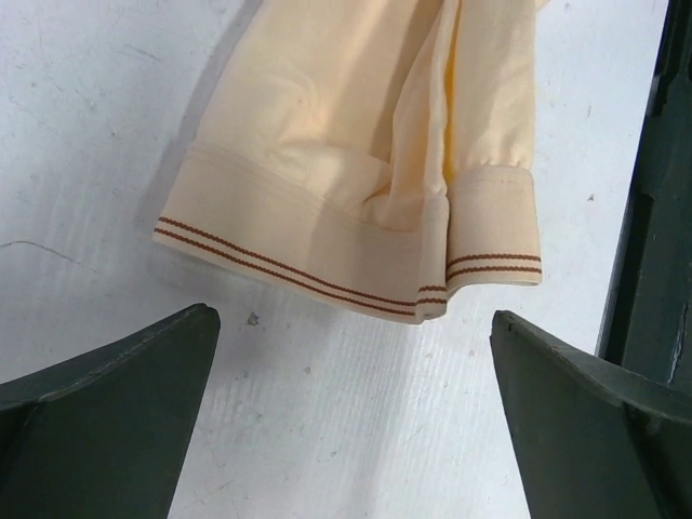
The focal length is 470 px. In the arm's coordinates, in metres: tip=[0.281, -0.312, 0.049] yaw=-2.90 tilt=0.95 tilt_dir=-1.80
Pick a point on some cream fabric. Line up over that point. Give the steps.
Cream fabric: pixel (353, 191)
Spot straight below the gripper: (302, 302)
Error right in the image ≈ 0.018 m
Error up in the image ≈ 0.043 m
Image right, in the arm's axes = (cos(yaw), sin(yaw)) = (cos(-2.90), sin(-2.90)) = (-0.971, -0.239)
Image up, in the arm's axes = (-sin(yaw), cos(yaw)) = (0.239, -0.971)
Move = error right × image right + error up × image up = 0.018 × (-0.971, -0.239) + 0.043 × (0.239, -0.971) = (-0.007, -0.046) m
Target = tip + move = (0.281, -0.312) + (-0.007, -0.046) = (0.274, -0.358) m
Length of the move = √((-0.007)² + (-0.046)²) = 0.047 m
Already lined up (within 0.02 m)? 0.047 ≥ 0.02, so no
